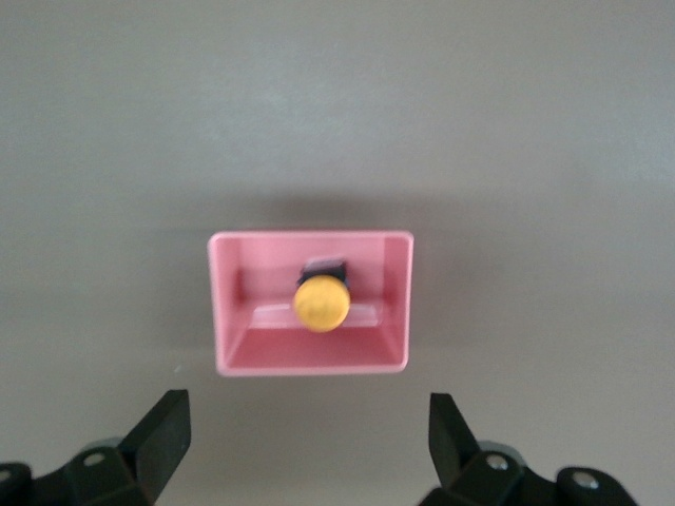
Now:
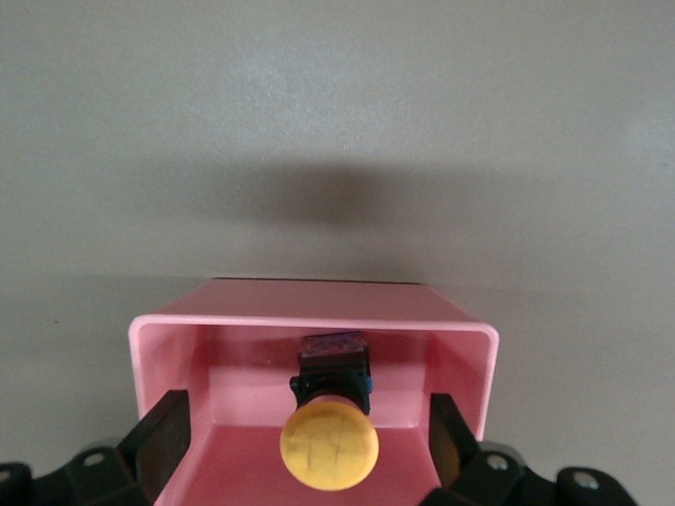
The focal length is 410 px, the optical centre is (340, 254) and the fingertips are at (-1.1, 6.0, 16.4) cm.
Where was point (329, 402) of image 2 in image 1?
[321, 277]
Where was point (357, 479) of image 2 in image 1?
[338, 321]
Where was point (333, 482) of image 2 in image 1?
[325, 323]
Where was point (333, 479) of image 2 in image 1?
[325, 321]
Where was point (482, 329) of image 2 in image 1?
[403, 234]
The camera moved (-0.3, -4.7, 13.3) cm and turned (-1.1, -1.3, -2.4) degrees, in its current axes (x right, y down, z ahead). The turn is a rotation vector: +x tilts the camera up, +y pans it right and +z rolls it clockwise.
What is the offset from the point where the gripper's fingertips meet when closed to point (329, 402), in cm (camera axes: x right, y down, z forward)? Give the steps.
In image 1: (321, 277)
Lens distortion: small
With the camera's turn undone = (321, 277) rotated by (1.1, 1.3, 2.4) degrees = (330, 268)
Shift in y = 268 − 402 = -134 px
Pixels from centre = 268 − 254 = 14 px
Depth = (focal length × move down − pixels from centre × move ahead) ÷ shift = (410 × (-4.7) − 14 × 13.3) ÷ (-134) = (-1927 − 186.2) ÷ (-134) = -2113.2 ÷ (-134) = 15.8 cm
Right of the camera = (x − centre x) × depth ÷ focal length = (329 − 340) × 15.8 ÷ 410 = -0.4 cm
Down from the camera = (y − centre y) × depth ÷ focal length = (402 − 254) × 15.8 ÷ 410 = 5.7 cm
From the fingertips = (right, down, depth) − fingertips = (-0.4, 5.7, 15.8) − (-1.1, 6.0, 16.4) = (0.7, -0.3, -0.6) cm
Between the fingers? yes
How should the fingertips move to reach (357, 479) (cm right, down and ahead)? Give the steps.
In image 1: (338, 321)
Lens distortion: small
With the camera's turn undone = (338, 321) rotated by (1.1, 1.3, 2.4) degrees = (345, 313)
Shift in y = 313 − 479 = -166 px
Pixels from centre = 313 − 254 = 59 px
Depth = (focal length × move down − pixels from centre × move ahead) ÷ shift = (410 × (-4.7) − 59 × 13.3) ÷ (-166) = (-1927 − 784.7) ÷ (-166) = -2711.7 ÷ (-166) = 16.3 cm
Right of the camera = (x − centre x) × depth ÷ focal length = (357 − 340) × 16.3 ÷ 410 = 0.7 cm
Down from the camera = (y − centre y) × depth ÷ focal length = (479 − 254) × 16.3 ÷ 410 = 8.9 cm
From the fingertips = (right, down, depth) − fingertips = (0.7, 8.9, 16.3) − (-1.1, 6.0, 16.4) = (1.8, 2.9, -0.1) cm
Between the fingers? no
